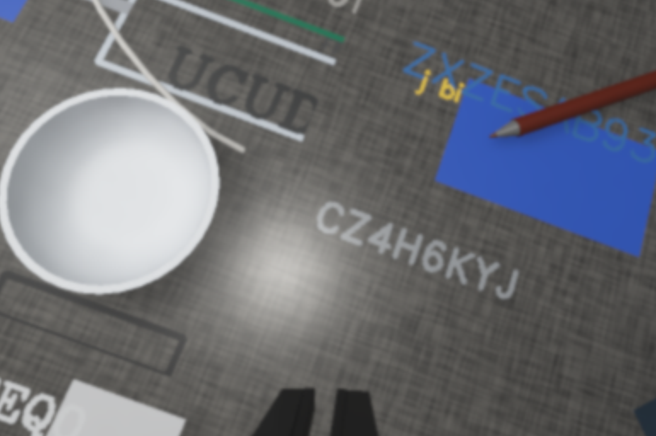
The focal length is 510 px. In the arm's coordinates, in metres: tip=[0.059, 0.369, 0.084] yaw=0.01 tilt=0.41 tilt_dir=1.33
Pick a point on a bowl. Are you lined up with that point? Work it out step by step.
Bowl: pixel (108, 191)
Spot straight below the gripper: (324, 339)
Error right in the image ≈ -0.101 m
Error up in the image ≈ 0.063 m
Image right, in the arm's axes = (cos(yaw), sin(yaw)) = (cos(0.01), sin(0.01)) = (1.000, 0.010)
Image up, in the arm's axes = (-sin(yaw), cos(yaw)) = (-0.010, 1.000)
Move = error right · image right + error up · image up = -0.101 · (1.000, 0.010) + 0.063 · (-0.010, 1.000) = (-0.102, 0.062) m
Target = tip + move = (0.059, 0.369) + (-0.102, 0.062) = (-0.043, 0.431) m
Length of the move = √((-0.102)² + 0.062²) = 0.119 m
Lined up (within 0.02 m)? 0.119 ≥ 0.02, so no
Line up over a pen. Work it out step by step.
Pen: pixel (602, 97)
Spot straight below the gripper: (324, 339)
Error right in the image ≈ 0.135 m
Error up in the image ≈ 0.122 m
Image right, in the arm's axes = (cos(yaw), sin(yaw)) = (cos(0.01), sin(0.01)) = (1.000, 0.010)
Image up, in the arm's axes = (-sin(yaw), cos(yaw)) = (-0.010, 1.000)
Move = error right · image right + error up · image up = 0.135 · (1.000, 0.010) + 0.122 · (-0.010, 1.000) = (0.134, 0.123) m
Target = tip + move = (0.059, 0.369) + (0.134, 0.123) = (0.193, 0.492) m
Length of the move = √(0.134² + 0.123²) = 0.182 m
Already lined up (within 0.02 m)? 0.182 ≥ 0.02, so no
